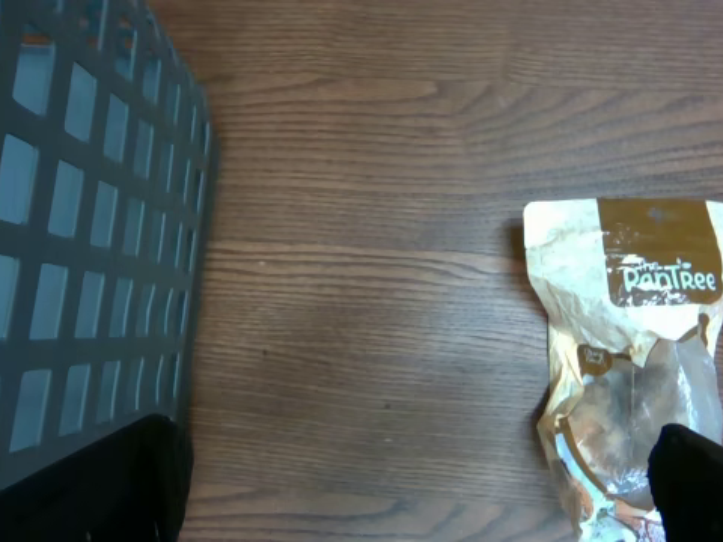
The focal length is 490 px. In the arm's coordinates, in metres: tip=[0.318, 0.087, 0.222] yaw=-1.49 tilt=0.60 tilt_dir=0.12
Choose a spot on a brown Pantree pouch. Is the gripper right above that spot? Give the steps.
Brown Pantree pouch: at (643, 264)
Where the gripper would land: (424, 374)
Offset right in the picture ≈ 0.124 m
Offset up in the picture ≈ 0.064 m
Picture right, in the arm's axes = (cos(yaw), sin(yaw)) = (cos(-1.49), sin(-1.49)) = (0.081, -0.997)
Picture up, in the arm's axes = (-sin(yaw), cos(yaw)) = (0.997, 0.081)
Move = offset right × picture right + offset up × picture up = 0.124 × (0.081, -0.997) + 0.064 × (0.997, 0.081) = (0.074, -0.118) m
Target = tip + move = (0.318, 0.087) + (0.074, -0.118) = (0.392, -0.031) m
Length of the move = √(0.074² + (-0.118)²) = 0.139 m
Lined up (within 0.02 m)? 0.139 ≥ 0.02, so no
